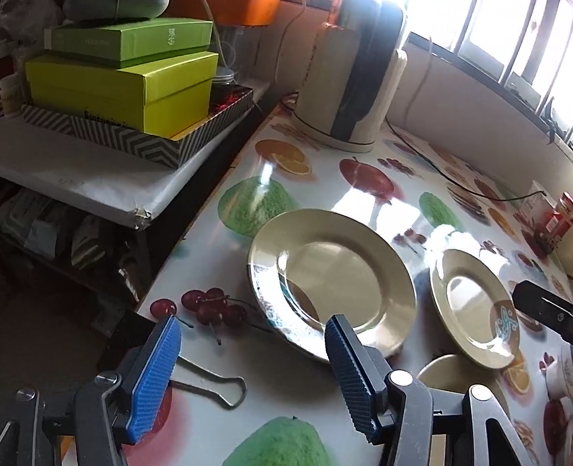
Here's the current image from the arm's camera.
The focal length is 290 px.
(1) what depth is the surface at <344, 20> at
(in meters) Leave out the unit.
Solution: 0.321
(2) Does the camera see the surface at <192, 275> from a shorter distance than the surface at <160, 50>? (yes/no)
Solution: yes
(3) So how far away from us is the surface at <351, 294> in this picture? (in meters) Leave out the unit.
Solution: 0.237
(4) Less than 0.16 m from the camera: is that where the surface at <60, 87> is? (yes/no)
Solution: no
